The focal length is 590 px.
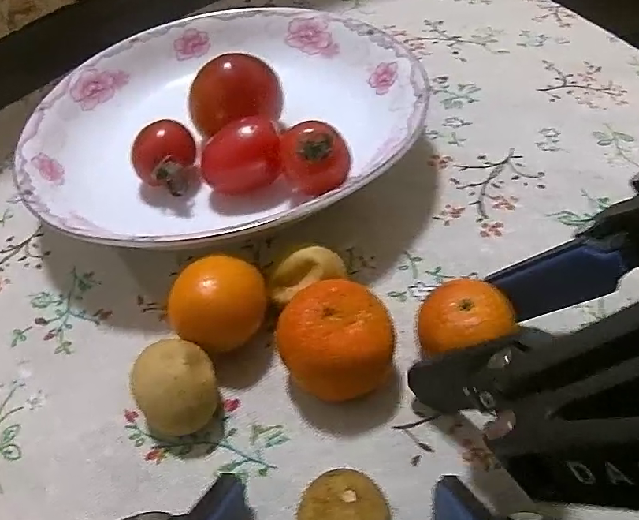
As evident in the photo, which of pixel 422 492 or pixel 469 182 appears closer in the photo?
pixel 422 492

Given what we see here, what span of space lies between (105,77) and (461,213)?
196 mm

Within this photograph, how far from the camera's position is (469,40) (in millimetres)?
342

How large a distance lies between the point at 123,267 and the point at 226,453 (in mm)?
95

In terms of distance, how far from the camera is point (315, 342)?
16.8cm

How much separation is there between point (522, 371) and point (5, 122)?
31.5 cm

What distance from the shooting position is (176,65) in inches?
12.15

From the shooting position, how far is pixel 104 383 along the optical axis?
0.192 meters

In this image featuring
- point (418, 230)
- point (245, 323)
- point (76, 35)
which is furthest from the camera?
point (76, 35)

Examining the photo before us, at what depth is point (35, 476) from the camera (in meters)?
0.168

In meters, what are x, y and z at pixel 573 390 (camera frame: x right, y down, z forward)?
(0.046, 0.022, 0.097)

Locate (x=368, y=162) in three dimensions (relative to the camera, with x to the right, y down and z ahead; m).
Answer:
(0.019, -0.039, 0.236)

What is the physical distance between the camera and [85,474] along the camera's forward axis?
6.64 inches

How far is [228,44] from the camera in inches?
12.32

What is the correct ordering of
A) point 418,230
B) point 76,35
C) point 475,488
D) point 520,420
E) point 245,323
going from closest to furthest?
point 520,420
point 475,488
point 245,323
point 418,230
point 76,35

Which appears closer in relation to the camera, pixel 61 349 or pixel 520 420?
pixel 520 420

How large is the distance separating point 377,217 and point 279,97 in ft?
0.231

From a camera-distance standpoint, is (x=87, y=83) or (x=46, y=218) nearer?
(x=46, y=218)

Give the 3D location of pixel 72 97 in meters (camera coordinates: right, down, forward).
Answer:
(-0.125, -0.087, 0.276)

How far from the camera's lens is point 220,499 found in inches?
4.84

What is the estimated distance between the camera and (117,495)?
16.3 cm

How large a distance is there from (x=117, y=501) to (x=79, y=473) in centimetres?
1.8

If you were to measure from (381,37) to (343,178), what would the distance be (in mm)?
102
